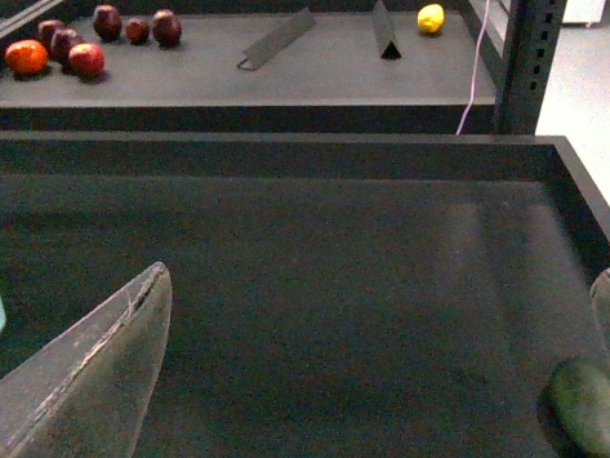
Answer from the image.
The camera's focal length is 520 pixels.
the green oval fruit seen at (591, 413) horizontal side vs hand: right
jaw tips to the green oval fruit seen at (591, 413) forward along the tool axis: 7.8 in
